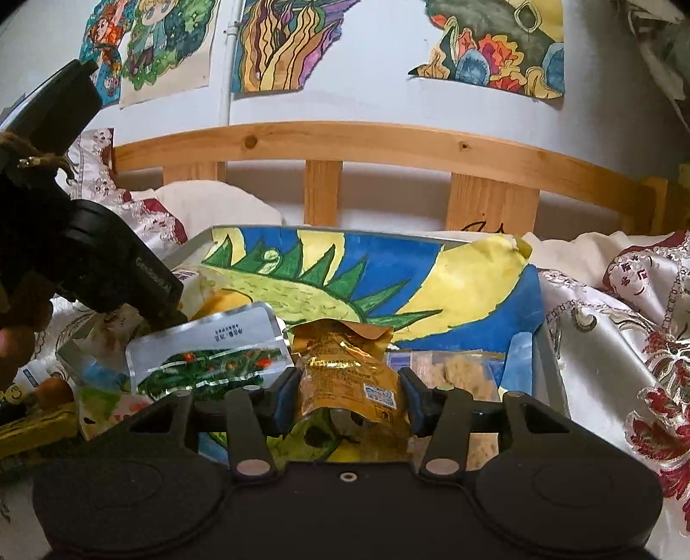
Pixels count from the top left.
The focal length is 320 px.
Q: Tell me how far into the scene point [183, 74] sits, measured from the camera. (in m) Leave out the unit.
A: 0.430
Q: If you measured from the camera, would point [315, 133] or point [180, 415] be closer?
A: point [180, 415]
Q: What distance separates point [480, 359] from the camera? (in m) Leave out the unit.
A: 0.184
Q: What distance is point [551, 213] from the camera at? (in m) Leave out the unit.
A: 0.362
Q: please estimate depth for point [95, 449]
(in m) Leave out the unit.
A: 0.048
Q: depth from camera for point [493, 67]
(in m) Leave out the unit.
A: 0.343
